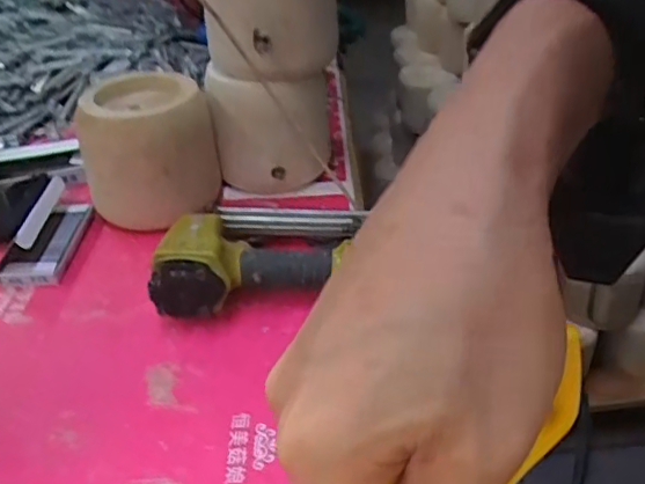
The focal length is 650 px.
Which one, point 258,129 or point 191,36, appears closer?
point 258,129

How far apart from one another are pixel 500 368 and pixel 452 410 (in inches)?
0.56

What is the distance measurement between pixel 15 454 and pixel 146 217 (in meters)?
0.288

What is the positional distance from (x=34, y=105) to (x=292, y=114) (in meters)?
0.495

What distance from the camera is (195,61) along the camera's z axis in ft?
3.493

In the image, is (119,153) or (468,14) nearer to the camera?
(119,153)

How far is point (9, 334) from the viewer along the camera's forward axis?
573 millimetres

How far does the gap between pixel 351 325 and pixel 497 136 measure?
0.189ft

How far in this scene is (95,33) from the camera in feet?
3.482

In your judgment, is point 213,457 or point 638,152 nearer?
point 638,152

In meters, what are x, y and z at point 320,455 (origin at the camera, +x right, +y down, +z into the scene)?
(-0.001, 0.048, 0.147)

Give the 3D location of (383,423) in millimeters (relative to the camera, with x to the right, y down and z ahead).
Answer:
(13, 40, 143)

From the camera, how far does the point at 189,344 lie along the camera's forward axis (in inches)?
21.46

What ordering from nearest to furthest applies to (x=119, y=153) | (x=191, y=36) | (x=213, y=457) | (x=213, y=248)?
(x=213, y=457) < (x=213, y=248) < (x=119, y=153) < (x=191, y=36)

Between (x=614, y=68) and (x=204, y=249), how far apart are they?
0.407 metres

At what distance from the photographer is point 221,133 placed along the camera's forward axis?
0.733 metres

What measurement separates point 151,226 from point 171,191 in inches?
1.83

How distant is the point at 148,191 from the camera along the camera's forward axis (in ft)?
2.193

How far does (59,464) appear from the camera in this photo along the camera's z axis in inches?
17.89

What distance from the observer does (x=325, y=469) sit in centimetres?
14.7

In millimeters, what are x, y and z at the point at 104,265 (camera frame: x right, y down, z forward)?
(-215, 23, 646)

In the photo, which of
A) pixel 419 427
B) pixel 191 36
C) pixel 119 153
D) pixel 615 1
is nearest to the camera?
pixel 419 427

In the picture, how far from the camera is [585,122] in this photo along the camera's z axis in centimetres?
19.6
